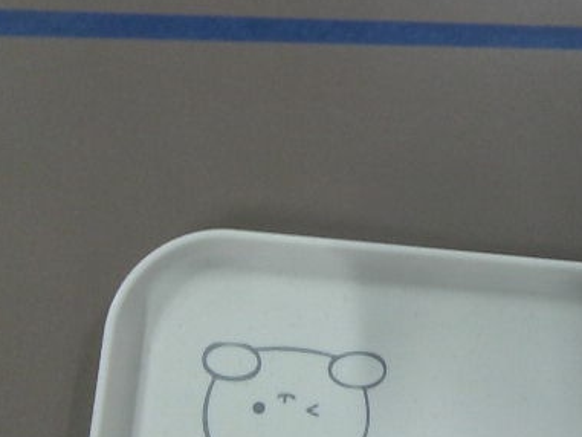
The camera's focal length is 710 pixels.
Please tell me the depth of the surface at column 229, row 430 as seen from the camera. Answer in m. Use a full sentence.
Along the camera's viewing axis, the surface at column 229, row 430 is 0.228 metres out.

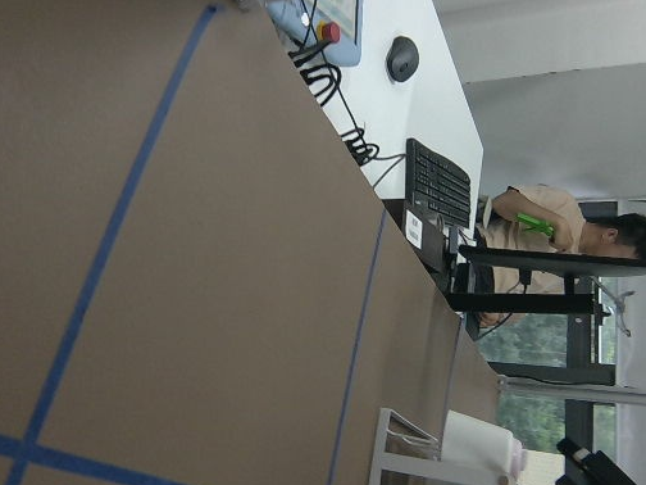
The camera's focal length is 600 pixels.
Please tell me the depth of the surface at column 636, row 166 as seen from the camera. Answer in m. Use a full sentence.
Along the camera's viewing axis, the surface at column 636, row 166 is 2.564 metres out.

